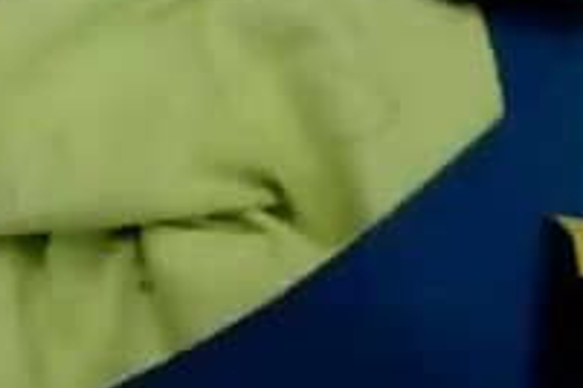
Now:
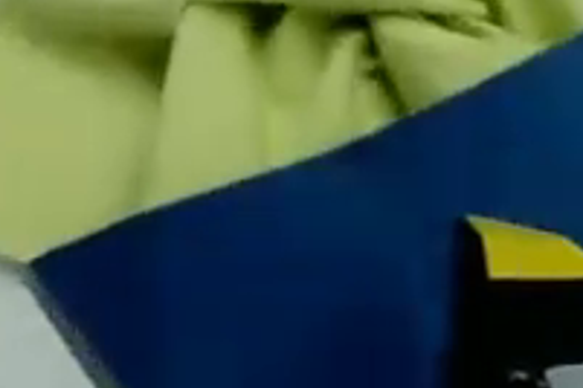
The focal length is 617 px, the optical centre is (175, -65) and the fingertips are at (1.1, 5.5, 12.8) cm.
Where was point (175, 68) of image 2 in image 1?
out of view
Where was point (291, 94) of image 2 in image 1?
[65, 323]
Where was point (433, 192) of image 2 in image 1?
out of view
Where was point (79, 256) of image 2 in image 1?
out of view
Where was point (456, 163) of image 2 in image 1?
out of view
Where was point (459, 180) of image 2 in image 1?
out of view
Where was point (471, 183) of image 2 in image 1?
out of view
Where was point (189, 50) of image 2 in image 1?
out of view
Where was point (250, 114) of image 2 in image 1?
[21, 356]
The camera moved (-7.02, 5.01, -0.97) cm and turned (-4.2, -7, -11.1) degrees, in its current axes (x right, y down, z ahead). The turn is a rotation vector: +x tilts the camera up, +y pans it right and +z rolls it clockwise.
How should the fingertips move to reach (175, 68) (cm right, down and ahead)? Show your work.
Same point in image 1: out of view, so can't triangulate
Depth ≈ 17.7 cm
Right of the camera = (x - centre x) * depth / focal length = (175 - 175) * 17.7 / 617 = 0.0 cm
Down from the camera = (y - centre y) * depth / focal length = (68 - (-65)) * 17.7 / 617 = 3.8 cm
From the fingertips = (right, down, depth) - fingertips = (0.0, 3.8, 17.7) - (1.1, 5.5, 12.8) = (-1.1, -1.7, 4.9) cm
If I closed now, would that point be between the fingertips? no
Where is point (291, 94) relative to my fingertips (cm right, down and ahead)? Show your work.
Same point in image 1: (65, 323)
Lens distortion: too large to triangulate
Depth ≈ 18.0 cm
Right of the camera ≈ 3.5 cm
Down from the camera ≈ 4.8 cm
From the fingertips = (right, down, depth) - fingertips = (3.5, 4.8, 18.0) - (1.1, 5.5, 12.8) = (2.4, -0.7, 5.2) cm
If I closed now, would that point be between the fingertips? no
